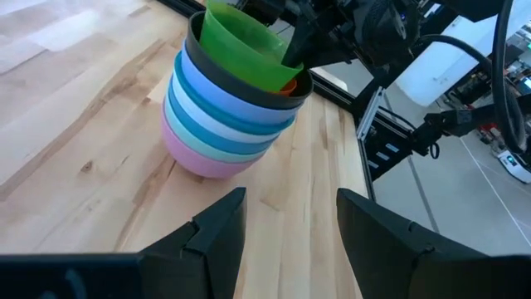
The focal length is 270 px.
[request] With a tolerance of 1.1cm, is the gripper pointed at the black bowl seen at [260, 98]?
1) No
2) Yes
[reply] 1
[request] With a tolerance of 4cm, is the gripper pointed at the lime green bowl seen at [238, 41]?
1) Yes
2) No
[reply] 2
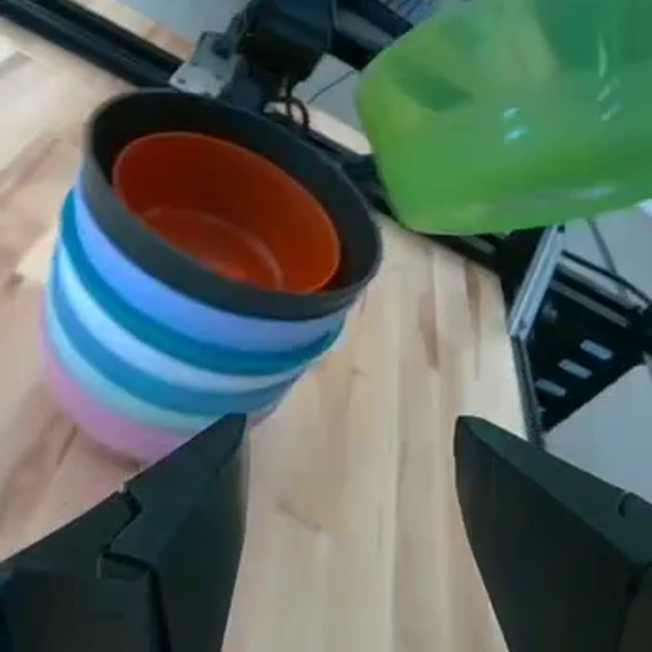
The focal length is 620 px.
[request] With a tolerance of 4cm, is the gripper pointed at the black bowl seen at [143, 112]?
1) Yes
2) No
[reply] 2
